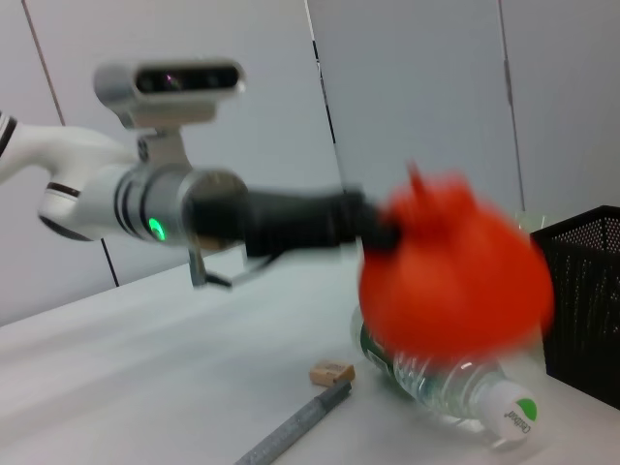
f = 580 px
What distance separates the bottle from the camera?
14.8 inches.

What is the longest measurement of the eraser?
1.5 inches.

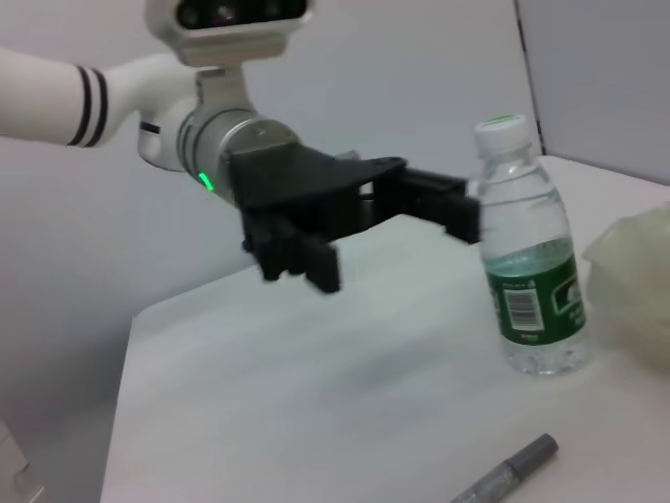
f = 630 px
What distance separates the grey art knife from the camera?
14.1 inches.

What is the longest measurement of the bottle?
7.1 inches.

